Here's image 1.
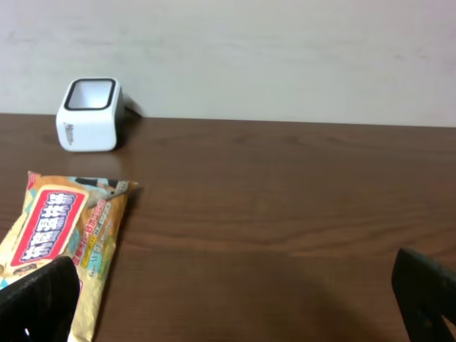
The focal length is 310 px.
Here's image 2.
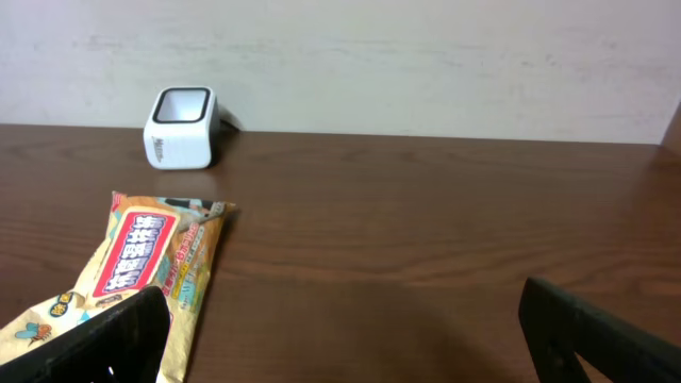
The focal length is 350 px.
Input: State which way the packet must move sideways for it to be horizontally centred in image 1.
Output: Right
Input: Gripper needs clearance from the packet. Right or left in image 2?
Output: Right
